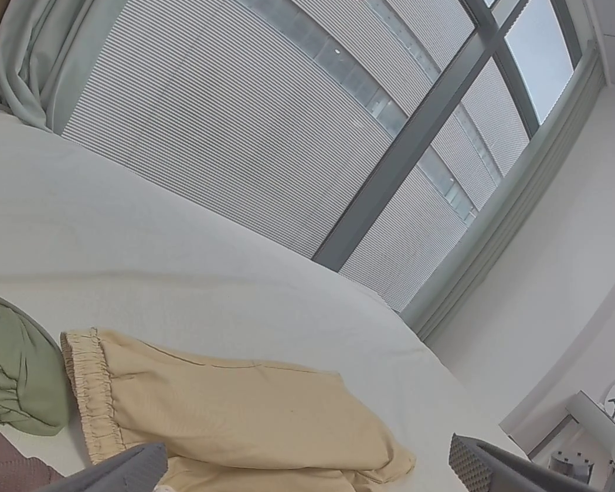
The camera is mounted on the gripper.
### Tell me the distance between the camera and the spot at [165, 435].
Roughly 19.1 centimeters

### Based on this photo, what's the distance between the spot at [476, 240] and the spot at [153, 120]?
Roughly 180.7 centimeters

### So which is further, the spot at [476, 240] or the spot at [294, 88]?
The spot at [476, 240]

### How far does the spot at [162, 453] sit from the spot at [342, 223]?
Roughly 152.4 centimeters

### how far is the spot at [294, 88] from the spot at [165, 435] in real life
Roughly 127.3 centimeters

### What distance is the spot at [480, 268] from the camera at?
Roughly 187.6 centimeters

